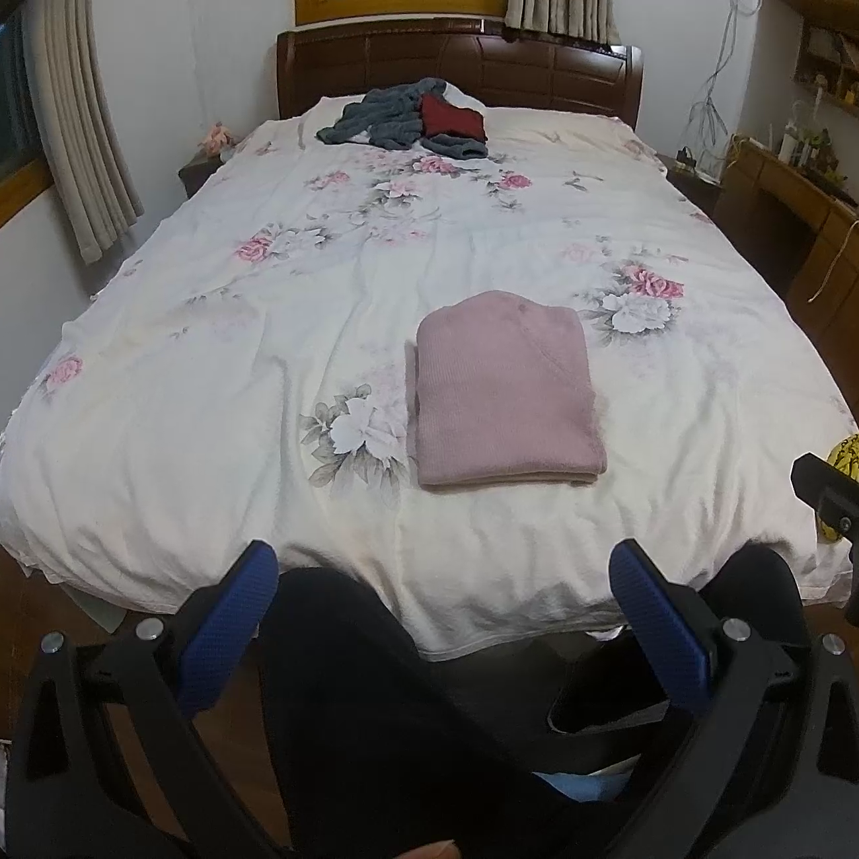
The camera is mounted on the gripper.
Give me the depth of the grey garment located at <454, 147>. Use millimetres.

That's 1095 millimetres.

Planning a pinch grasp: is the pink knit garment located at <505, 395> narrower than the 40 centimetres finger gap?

Yep

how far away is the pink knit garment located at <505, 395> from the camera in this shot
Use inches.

Close to 18.8 inches.

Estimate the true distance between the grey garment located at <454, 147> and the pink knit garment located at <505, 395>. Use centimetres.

Somewhere around 108.9 centimetres.

